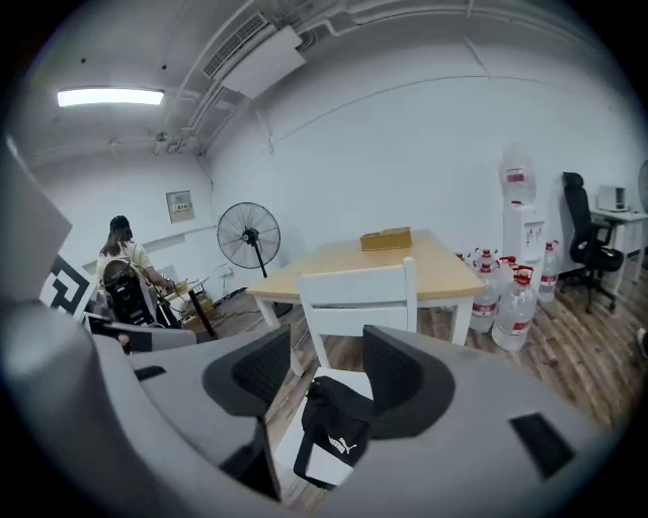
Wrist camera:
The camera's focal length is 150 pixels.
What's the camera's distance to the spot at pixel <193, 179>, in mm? Roughly 2299 mm from the viewpoint.
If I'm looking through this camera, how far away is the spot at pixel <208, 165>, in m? 2.499 m from the camera.
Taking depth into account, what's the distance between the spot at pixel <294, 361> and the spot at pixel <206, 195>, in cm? About 333.9 cm, straight-line.
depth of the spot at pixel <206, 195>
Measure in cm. It's about 253.3 cm away.
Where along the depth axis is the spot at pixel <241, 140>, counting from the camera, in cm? It's 195.3 cm away.
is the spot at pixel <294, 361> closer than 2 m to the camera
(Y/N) Y
